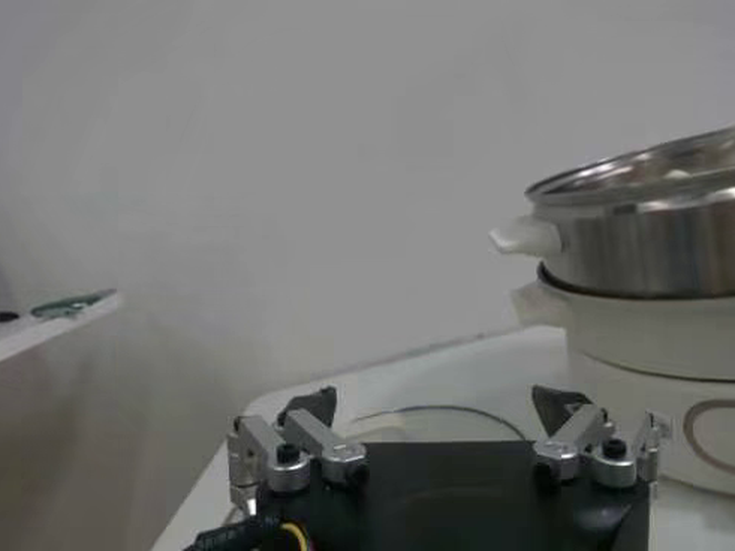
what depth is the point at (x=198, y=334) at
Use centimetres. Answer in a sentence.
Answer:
The point at (x=198, y=334) appears at a camera distance of 76.9 cm.
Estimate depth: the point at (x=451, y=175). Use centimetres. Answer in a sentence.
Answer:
Along the camera's viewing axis, the point at (x=451, y=175) is 67.7 cm out.
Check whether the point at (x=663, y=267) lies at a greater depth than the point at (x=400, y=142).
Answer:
no
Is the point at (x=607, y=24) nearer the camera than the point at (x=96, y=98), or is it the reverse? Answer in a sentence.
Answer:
When the point at (x=607, y=24) and the point at (x=96, y=98) are compared by distance to the camera, the closer is the point at (x=607, y=24).
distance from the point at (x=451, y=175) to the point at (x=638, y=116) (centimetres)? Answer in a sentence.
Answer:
The actual distance between the point at (x=451, y=175) and the point at (x=638, y=116) is close to 26.3 cm.
